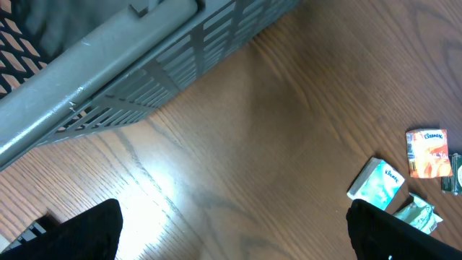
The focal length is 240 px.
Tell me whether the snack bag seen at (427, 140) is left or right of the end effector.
right
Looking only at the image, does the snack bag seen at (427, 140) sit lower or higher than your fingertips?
higher
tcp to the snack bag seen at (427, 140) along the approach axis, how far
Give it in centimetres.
24.2
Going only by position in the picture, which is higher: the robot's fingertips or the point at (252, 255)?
the robot's fingertips
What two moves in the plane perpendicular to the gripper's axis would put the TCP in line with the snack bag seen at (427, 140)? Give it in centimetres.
right by 29.8 and down by 9.7
